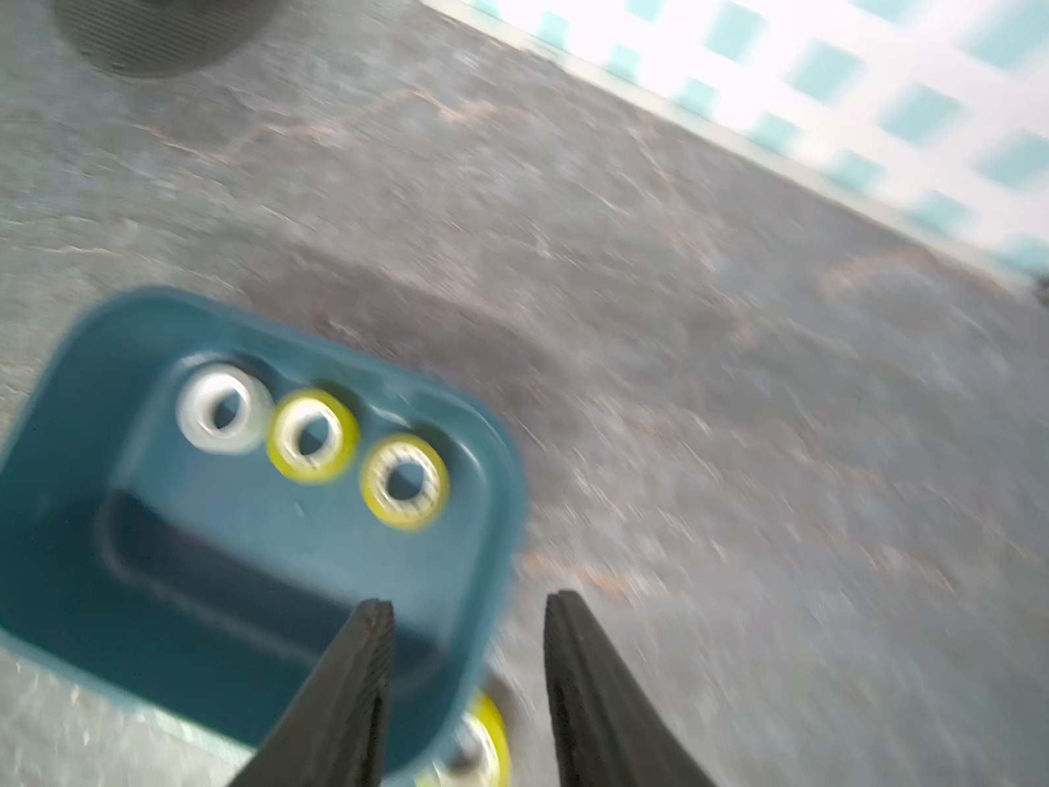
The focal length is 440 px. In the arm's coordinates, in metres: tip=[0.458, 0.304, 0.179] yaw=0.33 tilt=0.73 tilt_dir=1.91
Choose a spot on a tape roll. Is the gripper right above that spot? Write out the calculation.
Tape roll: pixel (310, 405)
Going straight down, the gripper lands at: (473, 558)
Gap right in the picture ≈ -0.096 m
Gap up in the picture ≈ 0.080 m
Picture right, in the arm's axes = (cos(yaw), sin(yaw)) = (cos(0.33), sin(0.33)) = (0.946, 0.324)
Picture up, in the arm's axes = (-sin(yaw), cos(yaw)) = (-0.324, 0.946)
Move = gap right · picture right + gap up · picture up = -0.096 · (0.946, 0.324) + 0.080 · (-0.324, 0.946) = (-0.117, 0.045) m
New position = tip + move = (0.458, 0.304) + (-0.117, 0.045) = (0.341, 0.349) m
Distance to move = √((-0.117)² + 0.045²) = 0.125 m
Lined up (within 0.02 m)? 0.125 ≥ 0.02, so no
